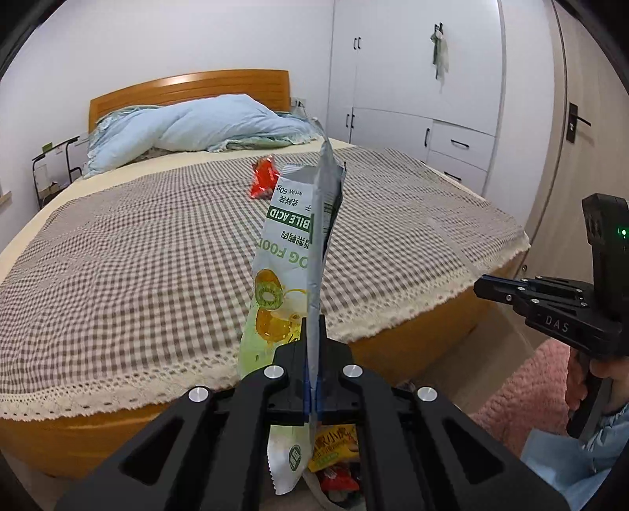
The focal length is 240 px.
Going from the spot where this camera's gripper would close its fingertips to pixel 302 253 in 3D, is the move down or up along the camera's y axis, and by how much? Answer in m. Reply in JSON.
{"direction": "up", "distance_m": 0.041}

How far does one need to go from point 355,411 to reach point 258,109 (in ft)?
4.835

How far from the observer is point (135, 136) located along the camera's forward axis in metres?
0.989

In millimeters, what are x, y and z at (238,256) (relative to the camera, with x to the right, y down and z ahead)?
(-94, -11, 309)

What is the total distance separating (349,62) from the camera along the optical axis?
1.524 m

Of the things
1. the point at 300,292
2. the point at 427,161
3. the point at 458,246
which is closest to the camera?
the point at 300,292

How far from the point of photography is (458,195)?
62.5 cm

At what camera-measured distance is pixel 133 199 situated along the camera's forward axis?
51.6cm

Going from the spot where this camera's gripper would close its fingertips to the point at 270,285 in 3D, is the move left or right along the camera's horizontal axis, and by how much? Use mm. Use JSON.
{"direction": "left", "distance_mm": 23}

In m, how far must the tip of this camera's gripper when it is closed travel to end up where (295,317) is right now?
0.010

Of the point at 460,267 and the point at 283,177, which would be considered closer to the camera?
the point at 283,177

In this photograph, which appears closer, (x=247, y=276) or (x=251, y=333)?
(x=251, y=333)

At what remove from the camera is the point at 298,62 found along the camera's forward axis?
5.351 ft

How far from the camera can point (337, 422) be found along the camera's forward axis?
0.071 metres

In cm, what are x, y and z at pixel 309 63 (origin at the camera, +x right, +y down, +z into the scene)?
(-0.6, -185.7, 167.1)

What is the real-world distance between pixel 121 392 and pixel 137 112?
5.817 ft

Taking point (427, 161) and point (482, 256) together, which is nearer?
point (482, 256)

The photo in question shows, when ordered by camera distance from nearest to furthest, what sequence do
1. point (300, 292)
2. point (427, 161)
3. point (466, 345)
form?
point (300, 292), point (466, 345), point (427, 161)

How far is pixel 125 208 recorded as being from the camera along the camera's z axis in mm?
463

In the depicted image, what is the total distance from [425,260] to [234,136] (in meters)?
1.080

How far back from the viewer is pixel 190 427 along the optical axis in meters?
0.054

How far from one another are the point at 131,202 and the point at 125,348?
1.636 feet

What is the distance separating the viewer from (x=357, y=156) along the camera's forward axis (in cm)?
87.3

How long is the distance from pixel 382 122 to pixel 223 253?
1.678 metres

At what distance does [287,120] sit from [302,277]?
4.319ft

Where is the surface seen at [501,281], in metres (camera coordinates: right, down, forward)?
(0.173, 0.015, 0.169)

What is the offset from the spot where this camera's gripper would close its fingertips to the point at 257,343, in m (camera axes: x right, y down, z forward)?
(-0.033, 0.014, 0.013)
